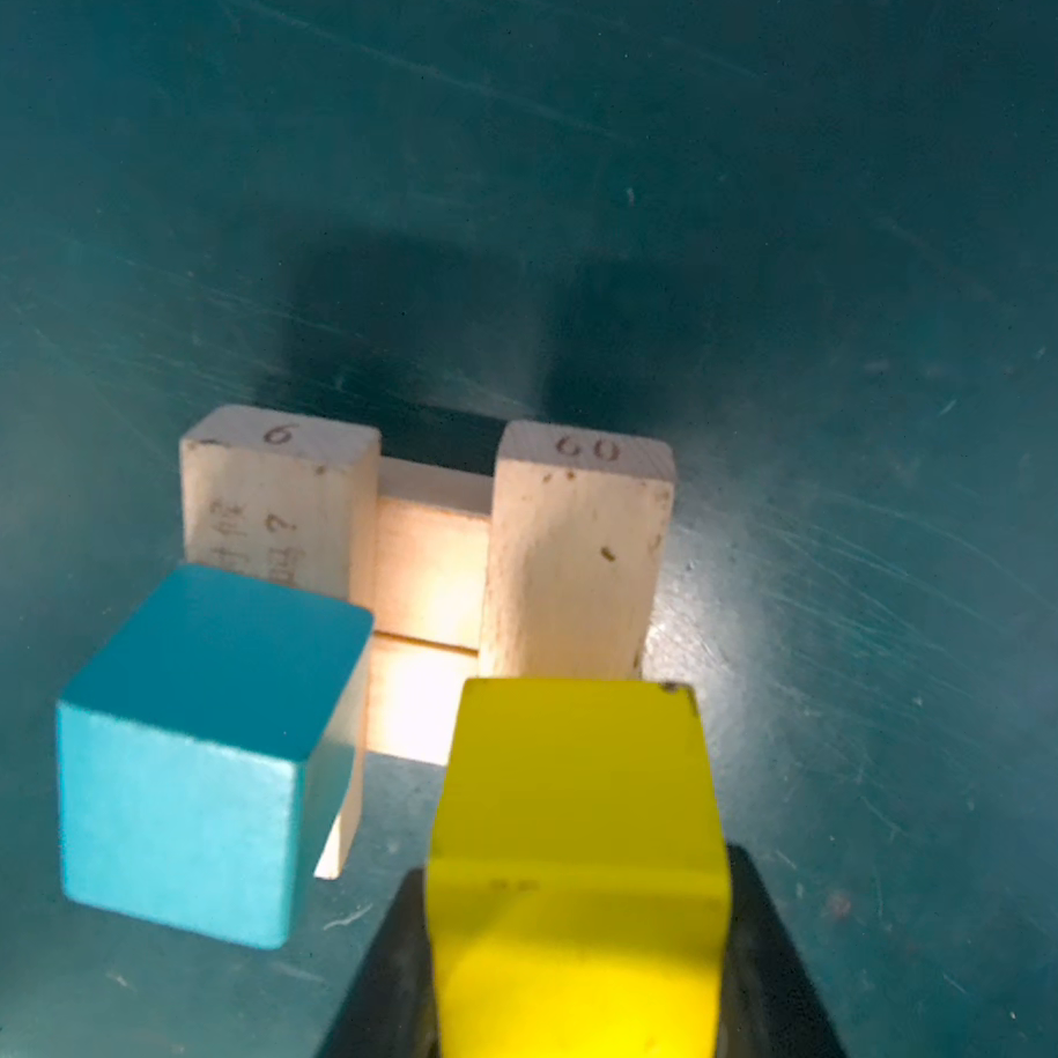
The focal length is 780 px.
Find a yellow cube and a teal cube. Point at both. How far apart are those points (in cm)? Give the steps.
Yellow cube: at (578, 864), depth: about 7.5 cm
Teal cube: at (208, 714), depth: about 9.2 cm
Difference in the image plane: about 4.4 cm
Depth difference = 9.2 - 7.5 = 1.7 cm
Straight-line distance = sqrt(difference in the image plane^2 + depth difference^2) = sqrt(4.4^2 + 1.7^2) = 4.7 cm
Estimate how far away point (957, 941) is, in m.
0.17
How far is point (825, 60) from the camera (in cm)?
11.2
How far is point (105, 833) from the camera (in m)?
0.09
